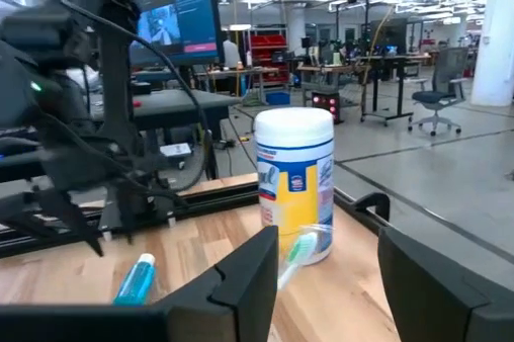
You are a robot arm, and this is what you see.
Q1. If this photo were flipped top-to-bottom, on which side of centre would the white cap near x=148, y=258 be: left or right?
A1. left

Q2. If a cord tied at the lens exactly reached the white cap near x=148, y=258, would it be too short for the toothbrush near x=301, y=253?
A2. no

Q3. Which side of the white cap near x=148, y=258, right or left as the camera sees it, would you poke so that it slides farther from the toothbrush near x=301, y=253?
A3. right

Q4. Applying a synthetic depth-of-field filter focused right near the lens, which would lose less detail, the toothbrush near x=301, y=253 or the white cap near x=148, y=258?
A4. the toothbrush

